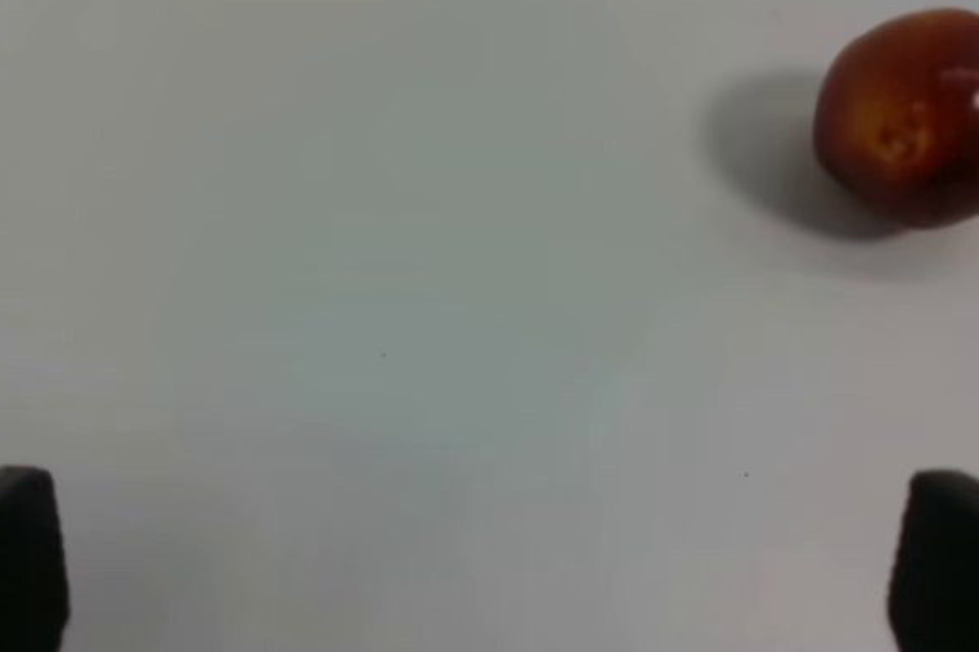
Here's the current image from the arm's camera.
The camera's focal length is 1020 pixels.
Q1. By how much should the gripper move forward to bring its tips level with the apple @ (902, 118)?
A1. 24.3 cm.

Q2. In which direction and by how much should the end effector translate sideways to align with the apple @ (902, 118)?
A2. 15.3 cm right.

